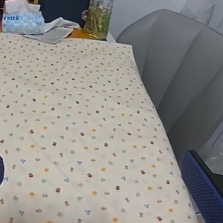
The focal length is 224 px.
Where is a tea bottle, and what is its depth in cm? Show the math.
Pixel: (100, 7)
Edges: (89, 3), (112, 8)
Size in pixels = sqrt((112 - 89)^2 + (8 - 3)^2) = 24 px
Actual size ≈ 7.8 cm
Depth = focal length * actual size / size in pixels = 224 * 7.8 / 24 = 72.8 cm
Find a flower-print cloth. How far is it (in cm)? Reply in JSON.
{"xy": [19, 112], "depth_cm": 40.1}
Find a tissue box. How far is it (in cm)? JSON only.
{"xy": [22, 21], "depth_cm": 65.5}
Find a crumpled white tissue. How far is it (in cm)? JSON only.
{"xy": [60, 23], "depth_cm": 76.2}
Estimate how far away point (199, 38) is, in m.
0.686
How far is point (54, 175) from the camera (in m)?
0.309
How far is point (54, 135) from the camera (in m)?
0.375
